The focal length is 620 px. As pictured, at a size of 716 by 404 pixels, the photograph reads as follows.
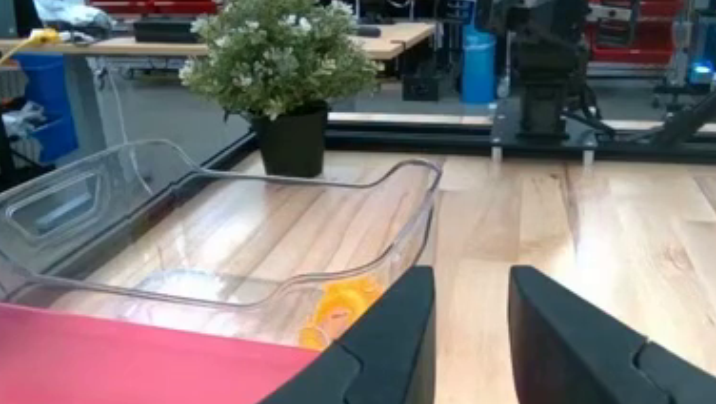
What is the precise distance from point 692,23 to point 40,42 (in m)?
3.742

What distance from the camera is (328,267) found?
0.509 meters

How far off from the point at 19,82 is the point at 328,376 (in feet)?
12.847

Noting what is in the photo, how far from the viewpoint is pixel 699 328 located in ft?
1.305

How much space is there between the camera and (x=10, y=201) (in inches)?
16.50

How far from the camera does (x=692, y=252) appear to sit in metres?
0.498

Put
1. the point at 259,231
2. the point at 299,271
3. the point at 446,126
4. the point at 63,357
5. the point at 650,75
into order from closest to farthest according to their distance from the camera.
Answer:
the point at 63,357 < the point at 299,271 < the point at 259,231 < the point at 446,126 < the point at 650,75

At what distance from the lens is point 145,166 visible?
533mm

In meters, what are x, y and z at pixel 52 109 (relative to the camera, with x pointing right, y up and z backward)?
(-1.711, 0.524, -3.634)

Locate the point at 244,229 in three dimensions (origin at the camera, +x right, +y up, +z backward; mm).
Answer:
(-103, -25, -585)

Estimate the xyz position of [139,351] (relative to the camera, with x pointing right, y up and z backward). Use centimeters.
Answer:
(-11.3, -7.8, -33.7)

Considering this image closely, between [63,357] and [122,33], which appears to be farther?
[122,33]

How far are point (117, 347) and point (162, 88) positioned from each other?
14.633ft

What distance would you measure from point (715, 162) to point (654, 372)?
73.7 centimetres

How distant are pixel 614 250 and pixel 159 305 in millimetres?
369

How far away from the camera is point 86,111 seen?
341.8 centimetres

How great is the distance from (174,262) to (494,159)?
39.9 centimetres

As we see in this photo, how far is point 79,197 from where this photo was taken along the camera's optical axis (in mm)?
470

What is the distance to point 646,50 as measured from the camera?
403.7cm

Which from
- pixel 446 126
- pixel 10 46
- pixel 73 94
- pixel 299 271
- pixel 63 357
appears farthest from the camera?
pixel 73 94

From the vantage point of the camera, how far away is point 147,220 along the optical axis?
22.99 inches

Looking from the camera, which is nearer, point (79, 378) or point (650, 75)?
point (79, 378)

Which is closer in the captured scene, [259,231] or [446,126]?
[259,231]
